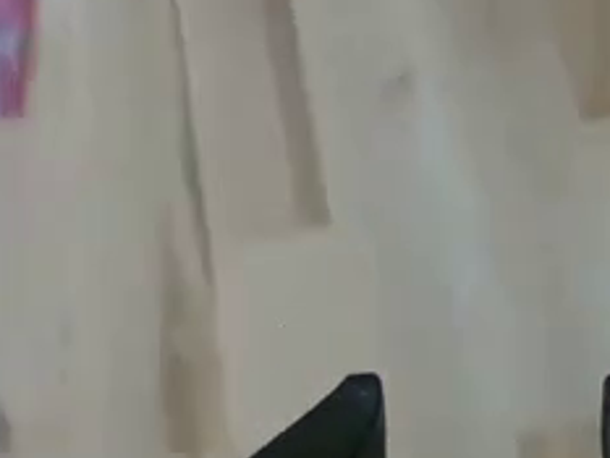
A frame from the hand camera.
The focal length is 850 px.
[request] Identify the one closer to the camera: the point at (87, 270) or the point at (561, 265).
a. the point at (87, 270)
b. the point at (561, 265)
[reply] b. the point at (561, 265)
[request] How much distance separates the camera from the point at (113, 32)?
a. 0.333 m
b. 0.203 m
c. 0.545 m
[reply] a. 0.333 m
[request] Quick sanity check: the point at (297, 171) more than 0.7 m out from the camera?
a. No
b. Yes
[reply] a. No
